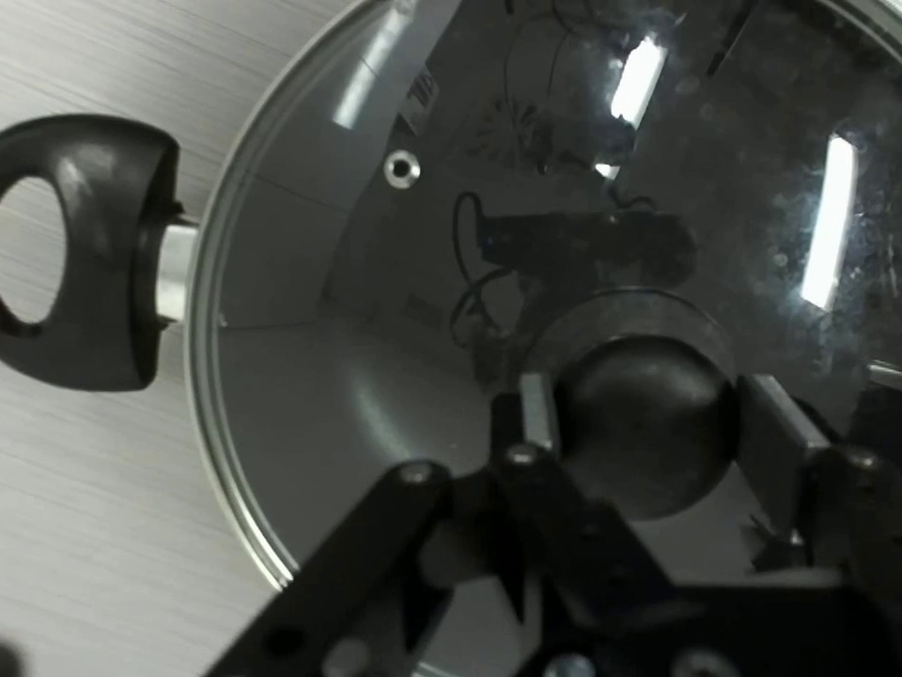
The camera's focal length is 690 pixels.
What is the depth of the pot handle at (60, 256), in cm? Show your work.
True size ≈ 8.5 cm
Endpoints: (40, 381), (84, 115)
Size in pixels = √((84 − 40)² + (381 − 115)²) = 270 px
Depth = focal length × true size / size in pixels = 690 × 8.5 / 270 = 21.7 cm
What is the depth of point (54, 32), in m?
0.29
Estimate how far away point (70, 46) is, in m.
0.29
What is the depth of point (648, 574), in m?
0.09
